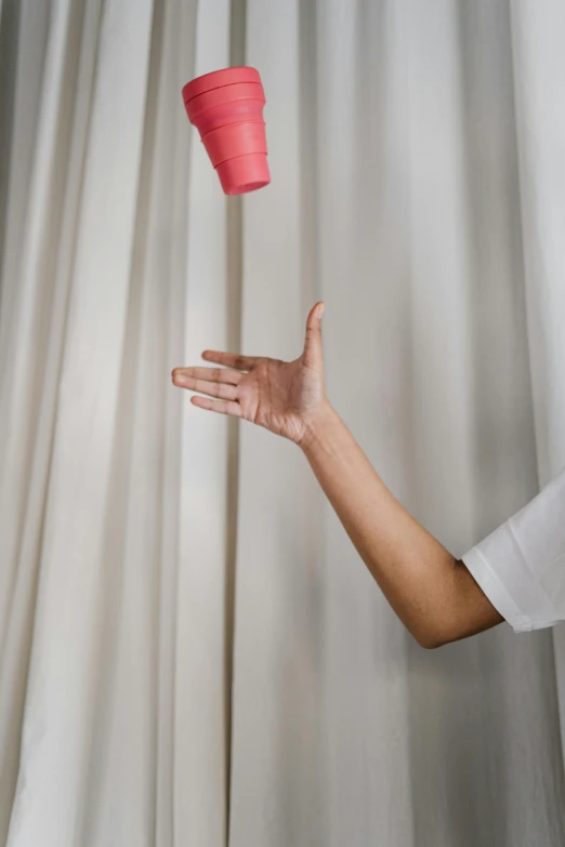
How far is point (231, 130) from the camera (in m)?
0.745
